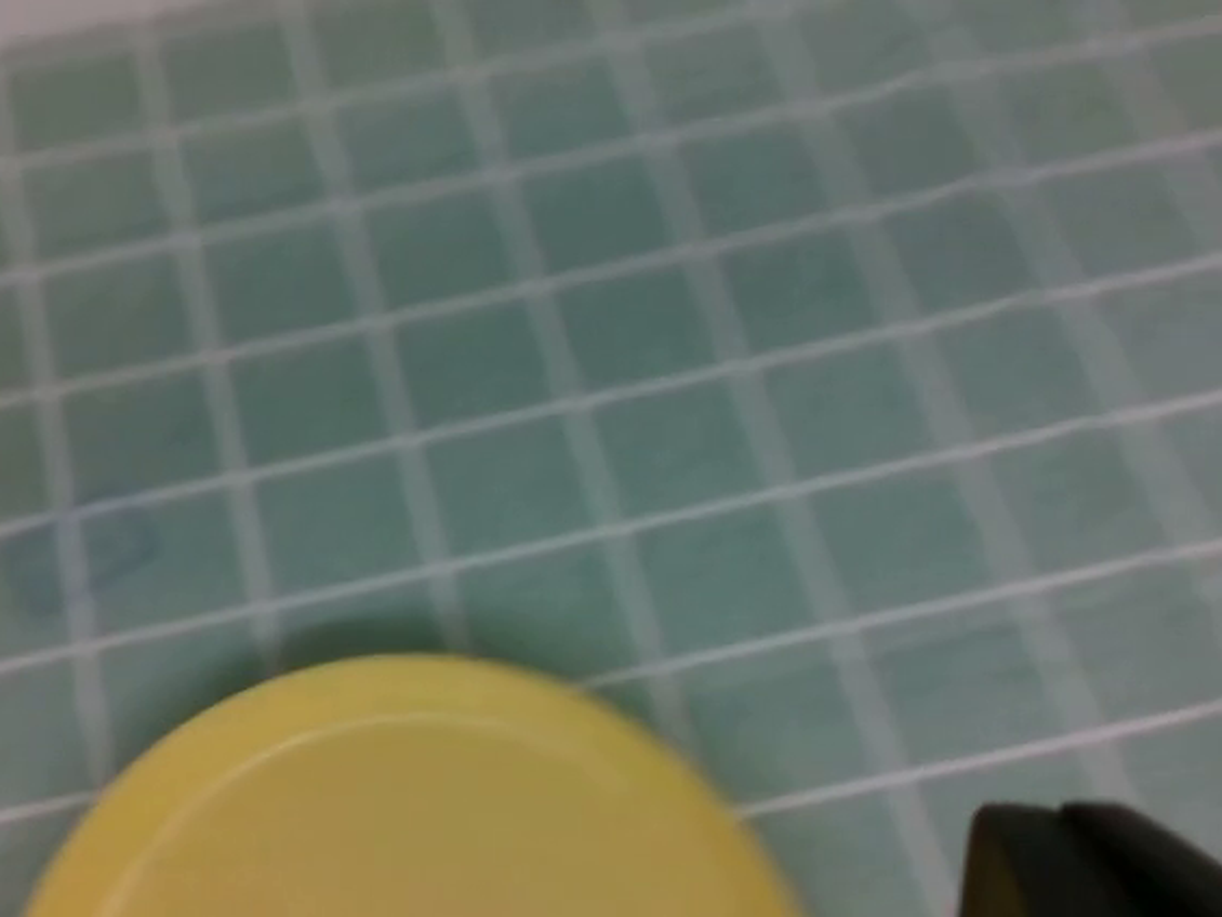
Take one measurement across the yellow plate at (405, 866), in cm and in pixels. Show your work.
Physical size ≈ 17.6 cm
Edges: (63, 846), (758, 846)
Size in the image = 758 - 63 = 695 px
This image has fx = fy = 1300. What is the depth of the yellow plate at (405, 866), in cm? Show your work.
Distance from the camera = focal length * physical size / size in the image = 1300 * 17.6 / 695 = 32.9 cm
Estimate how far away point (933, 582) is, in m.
0.373
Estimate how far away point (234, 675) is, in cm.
37.3
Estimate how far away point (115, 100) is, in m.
0.445
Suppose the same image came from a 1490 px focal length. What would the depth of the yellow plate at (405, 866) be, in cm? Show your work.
Distance from the camera = focal length * physical size / size in the image = 1490 * 17.6 / 695 = 37.7 cm
